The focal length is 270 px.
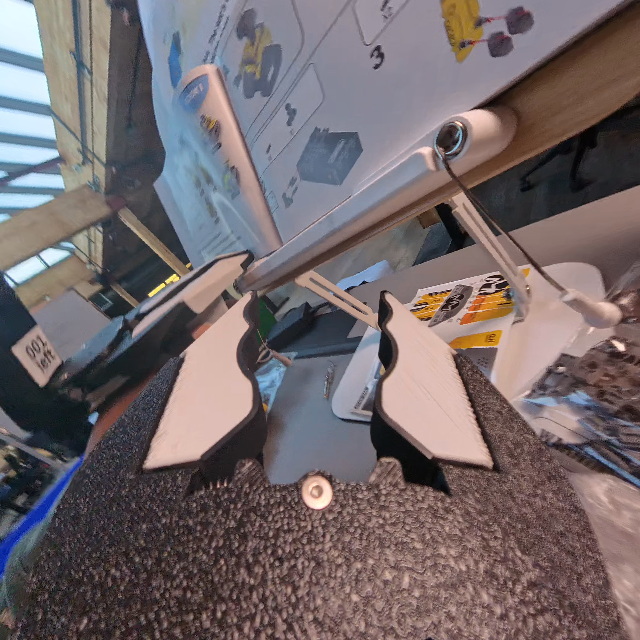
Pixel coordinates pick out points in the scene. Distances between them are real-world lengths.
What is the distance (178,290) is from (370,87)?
18.7cm

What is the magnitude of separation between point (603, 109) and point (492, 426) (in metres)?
0.10

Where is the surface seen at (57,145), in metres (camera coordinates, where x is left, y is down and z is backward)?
(4.302, -2.860, -4.401)

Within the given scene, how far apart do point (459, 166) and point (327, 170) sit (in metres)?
0.07

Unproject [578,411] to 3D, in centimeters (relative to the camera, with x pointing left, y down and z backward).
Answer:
(-14.0, 4.9, -14.6)

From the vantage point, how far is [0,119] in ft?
12.46

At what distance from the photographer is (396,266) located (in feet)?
7.28

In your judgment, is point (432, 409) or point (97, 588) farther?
point (432, 409)

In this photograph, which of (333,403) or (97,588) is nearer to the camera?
(97,588)

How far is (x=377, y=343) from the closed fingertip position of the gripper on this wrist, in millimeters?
191

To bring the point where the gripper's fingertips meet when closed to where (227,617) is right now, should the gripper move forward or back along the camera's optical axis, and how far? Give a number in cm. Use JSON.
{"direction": "back", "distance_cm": 11.5}

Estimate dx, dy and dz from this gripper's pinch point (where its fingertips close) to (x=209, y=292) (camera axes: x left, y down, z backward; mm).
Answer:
(81, -6, -44)

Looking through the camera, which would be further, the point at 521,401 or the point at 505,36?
the point at 521,401

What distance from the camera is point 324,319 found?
507mm

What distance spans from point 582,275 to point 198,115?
313 mm

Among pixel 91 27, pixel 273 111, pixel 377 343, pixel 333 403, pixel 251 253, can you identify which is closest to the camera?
pixel 273 111

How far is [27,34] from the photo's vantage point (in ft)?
10.28

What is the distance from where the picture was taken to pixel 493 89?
0.284 feet

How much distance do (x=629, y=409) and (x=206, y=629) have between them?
0.19m

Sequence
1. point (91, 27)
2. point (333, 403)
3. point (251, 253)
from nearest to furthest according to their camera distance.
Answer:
1. point (251, 253)
2. point (333, 403)
3. point (91, 27)

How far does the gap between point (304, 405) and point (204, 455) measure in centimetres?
28.9

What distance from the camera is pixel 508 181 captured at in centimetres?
207.9

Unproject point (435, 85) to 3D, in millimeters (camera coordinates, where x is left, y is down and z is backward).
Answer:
(-42, -85, -97)

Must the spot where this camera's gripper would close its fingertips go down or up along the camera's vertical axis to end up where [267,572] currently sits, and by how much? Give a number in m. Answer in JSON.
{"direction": "down", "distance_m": 0.054}

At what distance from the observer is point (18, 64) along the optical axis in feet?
10.95

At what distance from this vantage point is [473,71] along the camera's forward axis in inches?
3.49

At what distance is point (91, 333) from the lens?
80.14 inches
